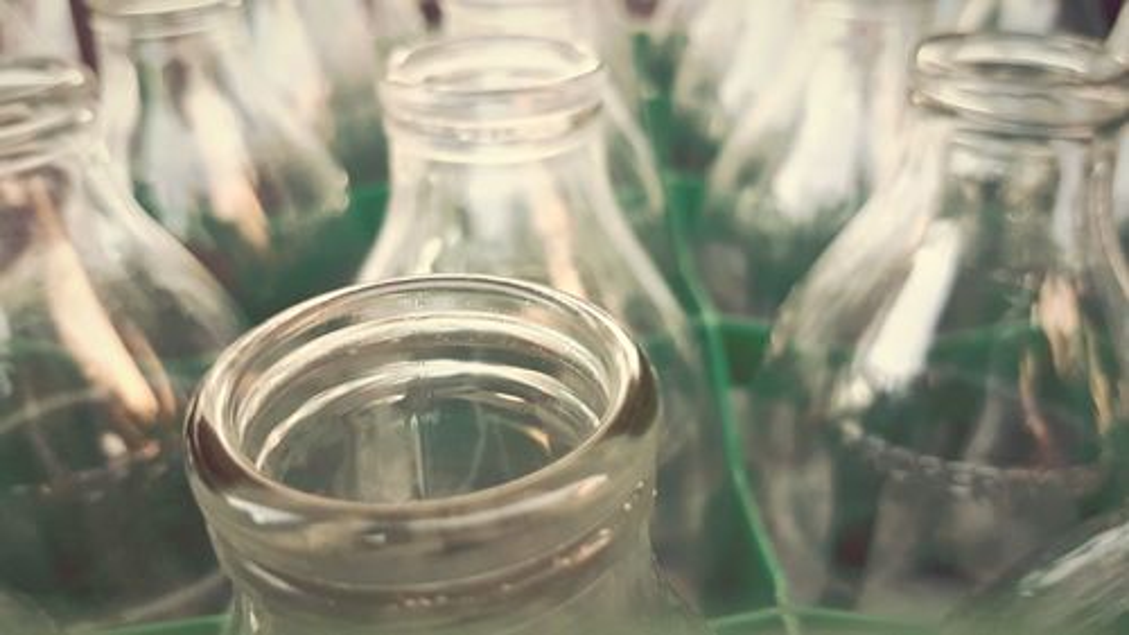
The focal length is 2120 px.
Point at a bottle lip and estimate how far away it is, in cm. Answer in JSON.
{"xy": [416, 520], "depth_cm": 19.7}
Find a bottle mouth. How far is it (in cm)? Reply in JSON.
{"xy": [423, 439], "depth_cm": 24.2}
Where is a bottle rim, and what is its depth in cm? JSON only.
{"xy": [344, 303], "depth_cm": 23.3}
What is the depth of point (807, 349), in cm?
33.2
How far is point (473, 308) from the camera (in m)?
0.236
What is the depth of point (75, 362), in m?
0.305
